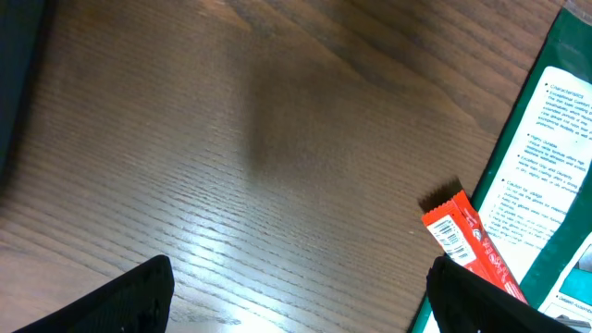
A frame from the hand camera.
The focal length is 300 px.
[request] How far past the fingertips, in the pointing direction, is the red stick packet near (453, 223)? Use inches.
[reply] 3.3 in
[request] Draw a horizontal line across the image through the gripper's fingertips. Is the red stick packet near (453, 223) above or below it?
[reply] above
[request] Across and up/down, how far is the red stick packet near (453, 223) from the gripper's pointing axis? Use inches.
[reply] 3.9 in to the right / 1.7 in down
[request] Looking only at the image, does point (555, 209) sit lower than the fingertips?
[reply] no
